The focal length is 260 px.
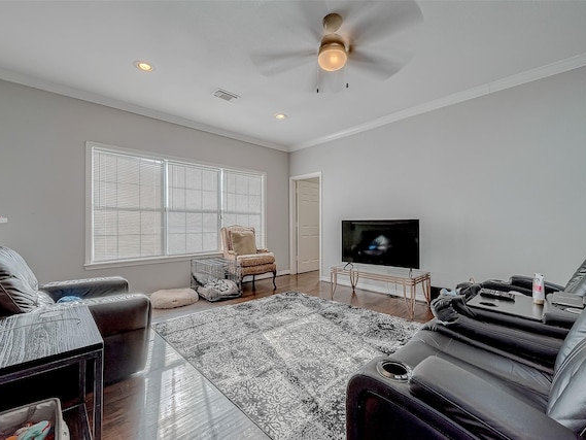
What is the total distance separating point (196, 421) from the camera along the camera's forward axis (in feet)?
5.12

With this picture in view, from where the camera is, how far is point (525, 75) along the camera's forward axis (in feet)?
9.39

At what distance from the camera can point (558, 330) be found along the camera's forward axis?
129cm

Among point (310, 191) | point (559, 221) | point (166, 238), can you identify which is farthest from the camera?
point (310, 191)

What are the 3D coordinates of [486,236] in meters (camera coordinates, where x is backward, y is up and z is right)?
(-3.19, -0.21, 2.45)

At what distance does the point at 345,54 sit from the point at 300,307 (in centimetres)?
292

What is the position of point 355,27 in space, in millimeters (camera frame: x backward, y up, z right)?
(-2162, 1621, 533)

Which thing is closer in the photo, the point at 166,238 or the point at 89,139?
the point at 89,139

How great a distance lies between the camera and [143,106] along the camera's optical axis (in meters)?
3.90

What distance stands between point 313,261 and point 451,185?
3.51 meters

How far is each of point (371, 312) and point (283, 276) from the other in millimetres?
2641

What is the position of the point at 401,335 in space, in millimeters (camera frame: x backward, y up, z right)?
(-2601, -1175, 1106)

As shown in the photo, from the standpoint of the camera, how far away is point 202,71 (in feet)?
9.67

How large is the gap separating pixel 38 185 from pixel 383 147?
4740 millimetres

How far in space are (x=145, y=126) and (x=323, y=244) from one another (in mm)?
3638

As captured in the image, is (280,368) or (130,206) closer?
(280,368)

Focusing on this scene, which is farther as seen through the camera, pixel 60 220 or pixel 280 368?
pixel 60 220

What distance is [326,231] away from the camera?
5.10 metres

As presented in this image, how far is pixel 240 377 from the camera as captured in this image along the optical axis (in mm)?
1955

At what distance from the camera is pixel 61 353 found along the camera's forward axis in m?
1.09

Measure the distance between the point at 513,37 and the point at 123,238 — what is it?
5133 millimetres

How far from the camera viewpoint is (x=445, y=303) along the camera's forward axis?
1.55 meters

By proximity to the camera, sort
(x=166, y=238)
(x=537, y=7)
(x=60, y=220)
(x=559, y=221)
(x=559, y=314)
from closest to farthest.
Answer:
(x=559, y=314) < (x=537, y=7) < (x=559, y=221) < (x=60, y=220) < (x=166, y=238)
